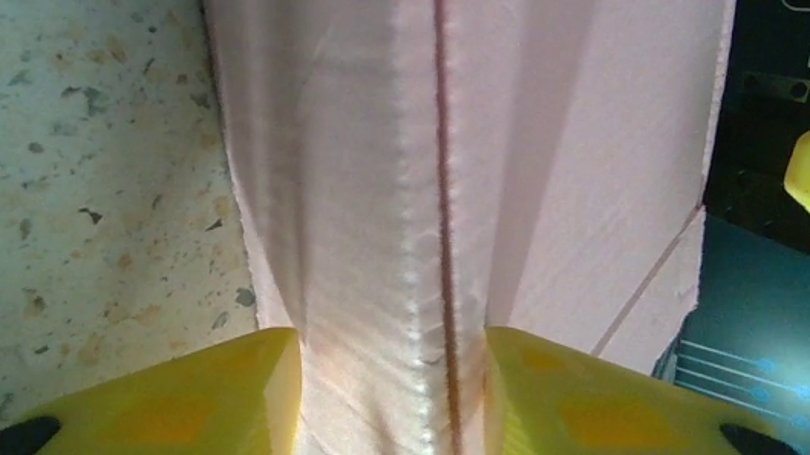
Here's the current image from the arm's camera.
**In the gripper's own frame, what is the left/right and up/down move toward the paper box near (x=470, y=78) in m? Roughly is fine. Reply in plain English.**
Relative to where the gripper currently aims, the paper box lies 0.01 metres to the right and 0.05 metres up.

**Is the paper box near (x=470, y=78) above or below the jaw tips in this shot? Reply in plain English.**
In the shot, the paper box near (x=470, y=78) is above the jaw tips.

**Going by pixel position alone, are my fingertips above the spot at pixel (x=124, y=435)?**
Yes.

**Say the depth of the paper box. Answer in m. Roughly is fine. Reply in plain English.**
The photo places the paper box at a depth of 0.07 metres.

